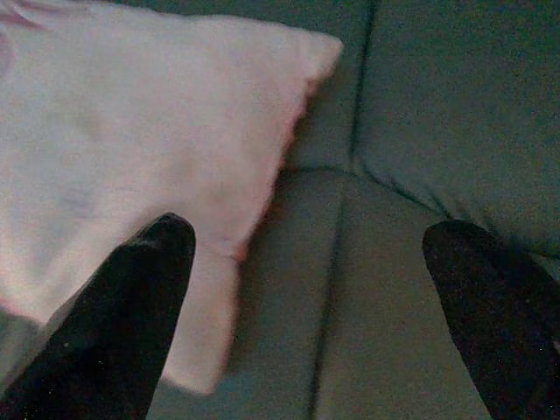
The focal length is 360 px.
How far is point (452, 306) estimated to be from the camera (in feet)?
0.280

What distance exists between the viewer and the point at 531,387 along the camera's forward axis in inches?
2.46

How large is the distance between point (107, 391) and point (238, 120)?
192 mm

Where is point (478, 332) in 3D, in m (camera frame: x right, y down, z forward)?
(0.042, 0.027, 0.075)

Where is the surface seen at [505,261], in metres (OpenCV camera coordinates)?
(0.047, 0.011, 0.073)

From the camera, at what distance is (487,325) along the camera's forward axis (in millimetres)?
73

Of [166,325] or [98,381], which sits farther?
[166,325]

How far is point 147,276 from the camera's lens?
0.228 ft

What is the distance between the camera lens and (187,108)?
8.63 inches

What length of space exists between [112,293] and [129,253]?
13 millimetres

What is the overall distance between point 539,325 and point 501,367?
0.014m

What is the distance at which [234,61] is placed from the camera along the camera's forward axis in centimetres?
24.6

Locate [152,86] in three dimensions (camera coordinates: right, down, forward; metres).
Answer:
(-0.080, -0.075, 0.220)

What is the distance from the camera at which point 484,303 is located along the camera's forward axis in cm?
7.4

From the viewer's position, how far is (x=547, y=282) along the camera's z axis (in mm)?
67

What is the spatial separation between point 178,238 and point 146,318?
0.98 inches

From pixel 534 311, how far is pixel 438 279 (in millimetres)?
31

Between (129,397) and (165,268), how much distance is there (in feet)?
0.083

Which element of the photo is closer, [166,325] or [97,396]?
[97,396]

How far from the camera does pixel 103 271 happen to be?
7.0cm
